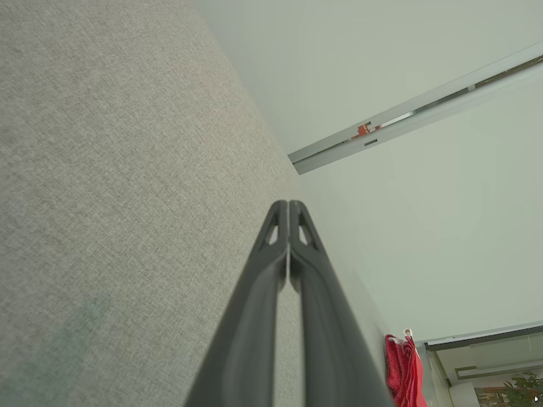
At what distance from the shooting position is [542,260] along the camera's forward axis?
0.834 meters

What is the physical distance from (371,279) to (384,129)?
57.9cm

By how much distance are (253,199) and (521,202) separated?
85.3 cm

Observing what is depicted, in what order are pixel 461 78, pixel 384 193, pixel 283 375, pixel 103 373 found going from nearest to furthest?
pixel 103 373 < pixel 283 375 < pixel 461 78 < pixel 384 193

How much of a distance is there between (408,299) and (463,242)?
329 mm

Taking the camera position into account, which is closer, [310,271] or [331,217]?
[310,271]

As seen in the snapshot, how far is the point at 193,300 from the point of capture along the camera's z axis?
19.4 centimetres

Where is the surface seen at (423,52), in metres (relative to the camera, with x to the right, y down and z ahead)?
(0.337, -0.336, 0.577)

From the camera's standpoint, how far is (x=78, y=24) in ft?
0.599

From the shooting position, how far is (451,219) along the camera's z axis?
0.813 m

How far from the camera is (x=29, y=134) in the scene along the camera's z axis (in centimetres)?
13.9

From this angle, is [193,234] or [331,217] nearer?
[193,234]

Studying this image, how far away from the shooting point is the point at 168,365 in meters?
0.168

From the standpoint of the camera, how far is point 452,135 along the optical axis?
2.210 feet

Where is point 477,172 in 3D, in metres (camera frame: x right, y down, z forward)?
(0.559, -0.086, 0.715)

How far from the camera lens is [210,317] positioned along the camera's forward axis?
0.663 ft

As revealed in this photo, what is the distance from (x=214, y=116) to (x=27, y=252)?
0.206m
